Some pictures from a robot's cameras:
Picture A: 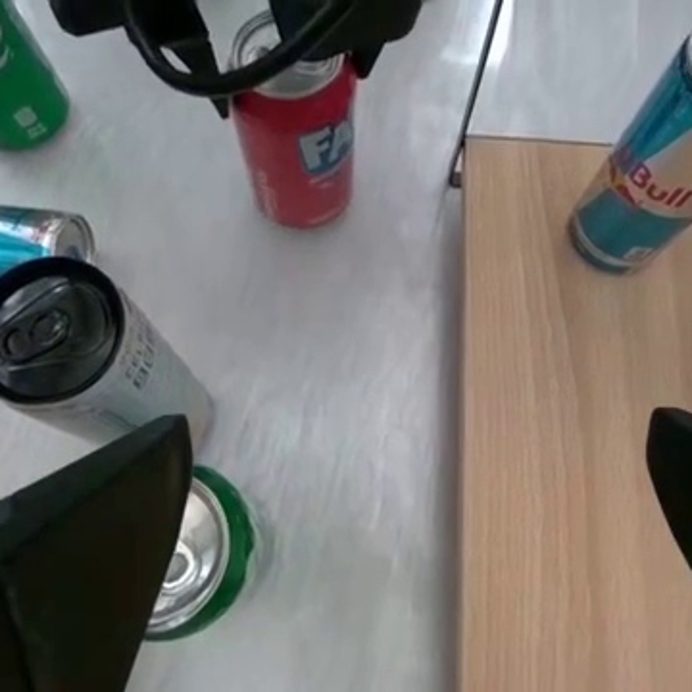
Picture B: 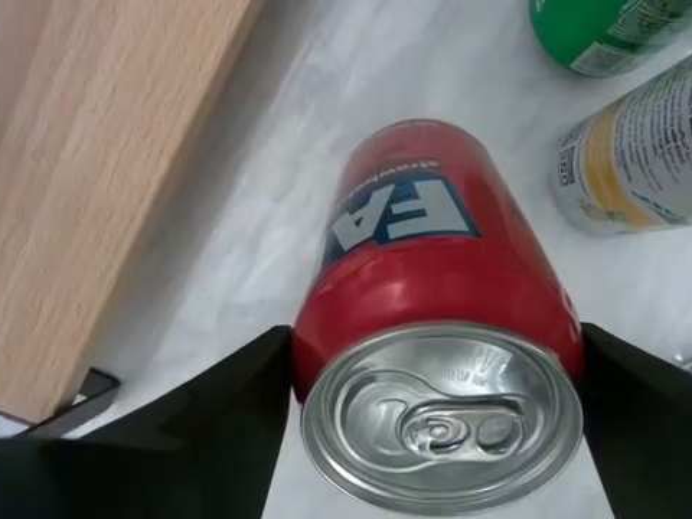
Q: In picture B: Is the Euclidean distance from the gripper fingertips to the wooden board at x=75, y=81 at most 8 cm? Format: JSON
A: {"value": false}
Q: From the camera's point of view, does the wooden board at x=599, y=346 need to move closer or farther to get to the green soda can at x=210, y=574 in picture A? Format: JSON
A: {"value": "closer"}
